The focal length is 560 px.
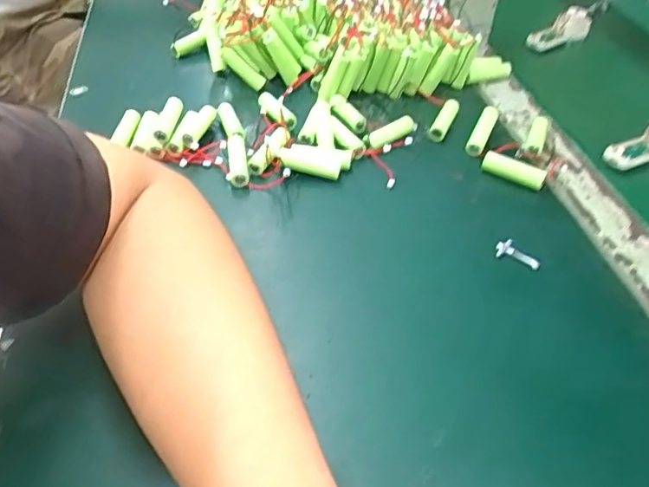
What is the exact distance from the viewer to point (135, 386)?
269mm

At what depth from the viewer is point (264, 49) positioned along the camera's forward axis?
0.536 m

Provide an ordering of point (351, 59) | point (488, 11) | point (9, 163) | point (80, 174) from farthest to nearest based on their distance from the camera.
point (488, 11)
point (351, 59)
point (80, 174)
point (9, 163)

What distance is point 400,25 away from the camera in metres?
0.550

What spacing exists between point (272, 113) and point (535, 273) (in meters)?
0.257

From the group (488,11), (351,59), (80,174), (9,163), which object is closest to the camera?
(9,163)

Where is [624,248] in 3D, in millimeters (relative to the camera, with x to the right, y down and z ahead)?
(218, 3, 410)

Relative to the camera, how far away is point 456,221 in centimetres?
41.7

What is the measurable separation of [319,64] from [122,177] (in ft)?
0.948

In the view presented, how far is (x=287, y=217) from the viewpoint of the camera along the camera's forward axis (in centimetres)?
42.6

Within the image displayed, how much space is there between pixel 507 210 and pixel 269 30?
0.275 meters

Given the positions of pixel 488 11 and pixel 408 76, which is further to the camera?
pixel 488 11

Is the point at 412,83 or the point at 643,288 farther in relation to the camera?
the point at 412,83

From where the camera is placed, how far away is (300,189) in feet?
1.450

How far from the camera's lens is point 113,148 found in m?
0.317

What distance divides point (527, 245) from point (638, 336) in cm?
9.1

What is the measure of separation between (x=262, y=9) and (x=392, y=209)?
26.3 centimetres

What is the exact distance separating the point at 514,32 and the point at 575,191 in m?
0.615

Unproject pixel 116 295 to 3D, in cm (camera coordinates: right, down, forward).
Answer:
(-10.2, 2.6, 27.5)

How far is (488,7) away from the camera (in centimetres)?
63.8

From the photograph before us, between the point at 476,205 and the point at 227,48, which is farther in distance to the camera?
the point at 227,48

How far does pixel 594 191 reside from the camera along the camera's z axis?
18.09 inches

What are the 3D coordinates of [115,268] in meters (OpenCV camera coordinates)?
(-0.101, 0.012, 0.274)
